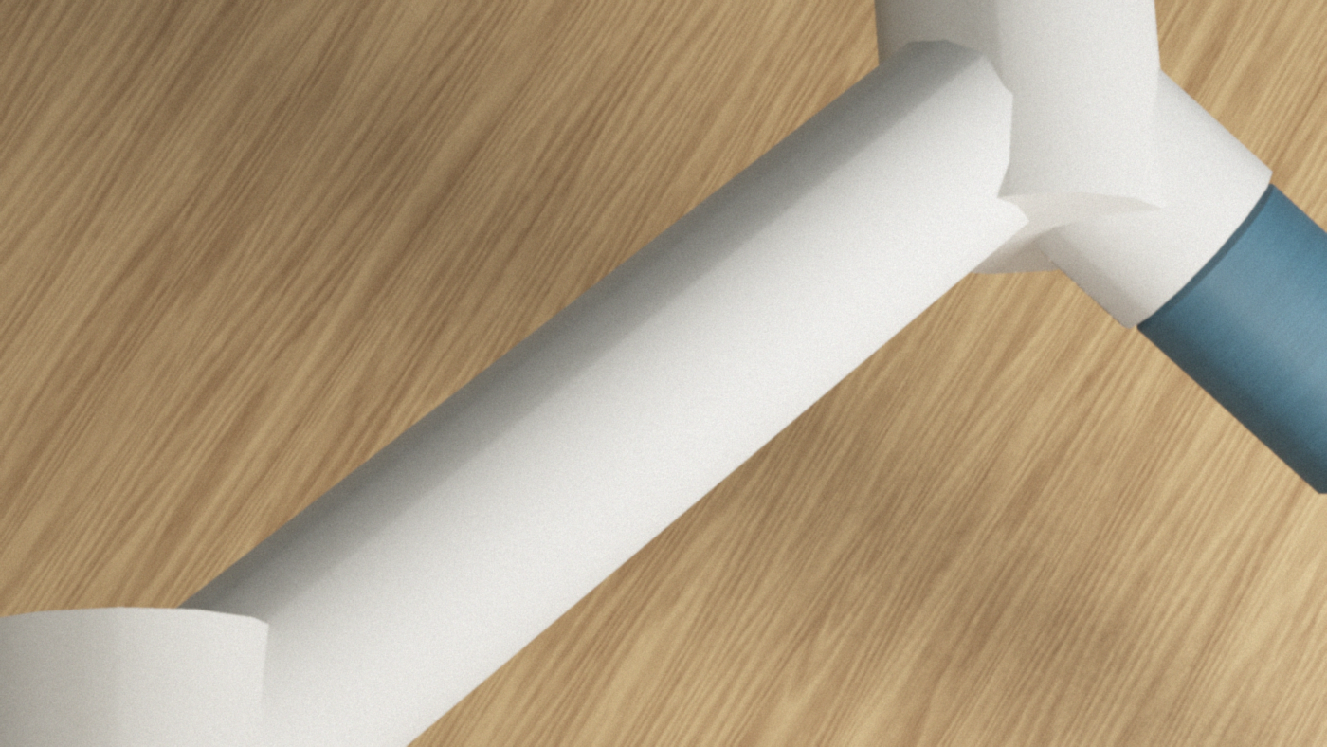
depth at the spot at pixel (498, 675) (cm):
124.9
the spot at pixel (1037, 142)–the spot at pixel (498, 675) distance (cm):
37.6
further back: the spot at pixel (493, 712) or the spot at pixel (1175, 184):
spot at pixel (493, 712)
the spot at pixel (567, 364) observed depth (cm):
88.1
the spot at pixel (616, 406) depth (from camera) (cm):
87.6
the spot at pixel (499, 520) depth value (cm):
85.1
